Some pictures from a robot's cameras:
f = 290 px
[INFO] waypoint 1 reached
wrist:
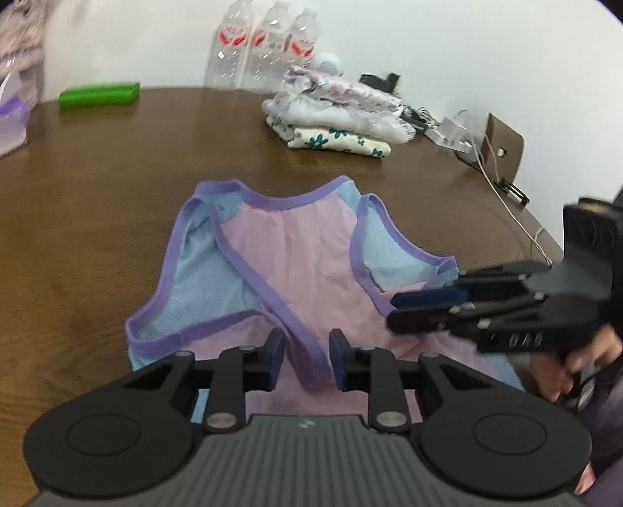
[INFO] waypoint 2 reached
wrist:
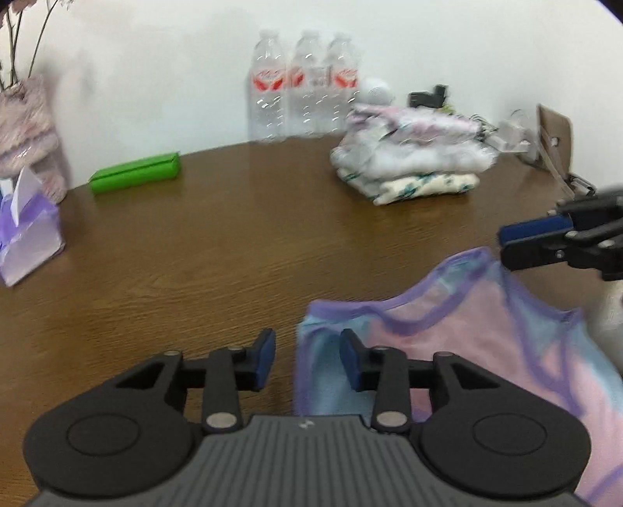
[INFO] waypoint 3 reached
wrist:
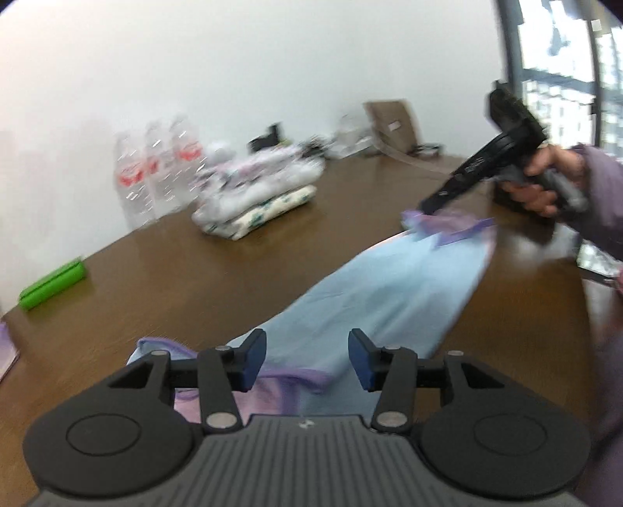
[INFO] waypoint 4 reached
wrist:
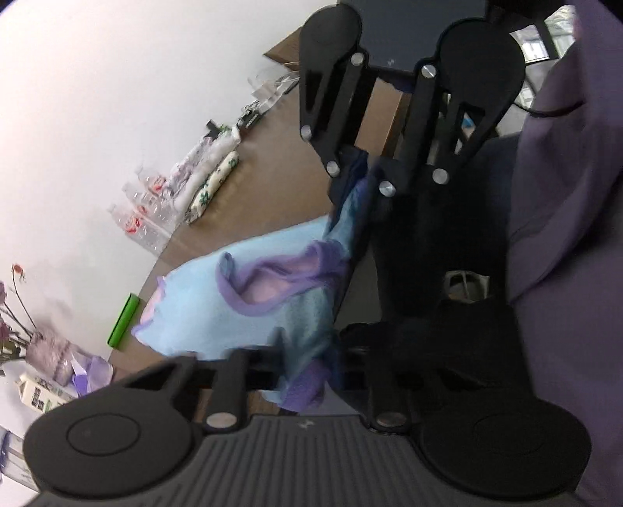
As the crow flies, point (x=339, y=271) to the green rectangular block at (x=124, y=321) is seventy-five centimetres.
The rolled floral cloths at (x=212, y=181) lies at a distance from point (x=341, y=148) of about fifty-six centimetres.
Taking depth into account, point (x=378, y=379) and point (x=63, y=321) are ninety-six centimetres apart.
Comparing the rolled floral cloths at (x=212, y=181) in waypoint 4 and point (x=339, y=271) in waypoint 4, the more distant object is the rolled floral cloths at (x=212, y=181) in waypoint 4.
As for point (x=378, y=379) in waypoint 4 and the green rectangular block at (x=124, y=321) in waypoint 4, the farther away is the green rectangular block at (x=124, y=321) in waypoint 4.
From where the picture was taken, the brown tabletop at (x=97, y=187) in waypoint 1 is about twenty-three centimetres away.
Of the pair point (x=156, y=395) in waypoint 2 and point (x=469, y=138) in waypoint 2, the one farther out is point (x=469, y=138) in waypoint 2.
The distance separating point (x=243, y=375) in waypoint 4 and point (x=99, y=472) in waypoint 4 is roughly six centimetres.
